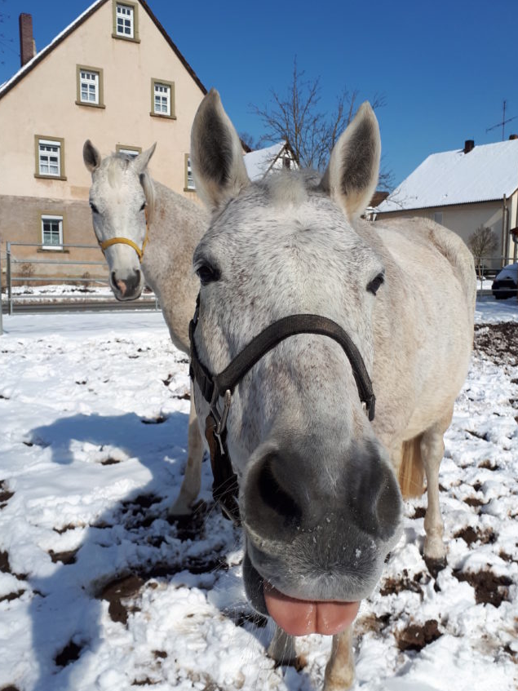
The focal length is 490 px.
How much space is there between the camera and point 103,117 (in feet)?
81.9

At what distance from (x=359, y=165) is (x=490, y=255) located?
42.0 metres

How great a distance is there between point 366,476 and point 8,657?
7.11 ft

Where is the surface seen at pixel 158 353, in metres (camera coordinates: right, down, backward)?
(-1.69, 0.14, -8.28)

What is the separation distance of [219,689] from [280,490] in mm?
1619

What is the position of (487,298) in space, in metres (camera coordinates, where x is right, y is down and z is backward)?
(10.05, -2.08, -21.75)

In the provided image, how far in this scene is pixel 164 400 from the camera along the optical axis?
20.5ft

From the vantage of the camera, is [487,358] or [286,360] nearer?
[286,360]

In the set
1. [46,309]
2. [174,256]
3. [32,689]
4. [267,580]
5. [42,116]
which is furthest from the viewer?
[42,116]

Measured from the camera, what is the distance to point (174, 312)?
428 cm

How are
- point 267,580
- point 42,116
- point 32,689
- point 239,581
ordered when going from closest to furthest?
1. point 267,580
2. point 32,689
3. point 239,581
4. point 42,116

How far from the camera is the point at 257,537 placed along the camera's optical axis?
116 centimetres

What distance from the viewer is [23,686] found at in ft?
7.11

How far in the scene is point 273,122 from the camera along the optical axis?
2119 centimetres

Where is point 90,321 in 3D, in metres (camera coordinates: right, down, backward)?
(-4.13, -0.60, -12.12)

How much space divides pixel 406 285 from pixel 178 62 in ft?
92.1

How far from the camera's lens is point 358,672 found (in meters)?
2.30

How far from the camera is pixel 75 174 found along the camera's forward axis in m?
24.6

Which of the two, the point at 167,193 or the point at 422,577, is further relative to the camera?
the point at 167,193

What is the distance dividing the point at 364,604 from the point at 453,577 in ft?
2.11

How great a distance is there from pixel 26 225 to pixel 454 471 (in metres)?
24.5

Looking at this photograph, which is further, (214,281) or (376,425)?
(376,425)

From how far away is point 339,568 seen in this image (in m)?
1.13
